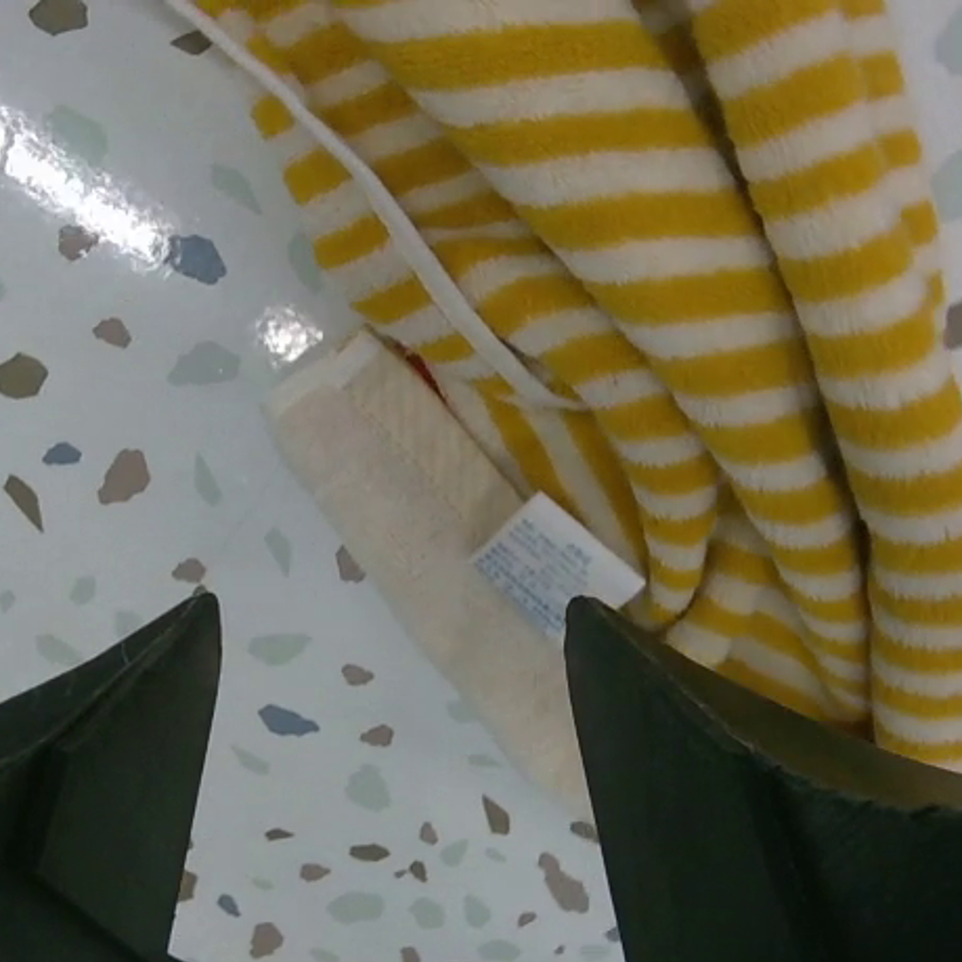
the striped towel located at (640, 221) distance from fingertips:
9.1 centimeters
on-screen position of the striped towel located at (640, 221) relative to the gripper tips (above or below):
above
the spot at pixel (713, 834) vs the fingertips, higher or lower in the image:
lower
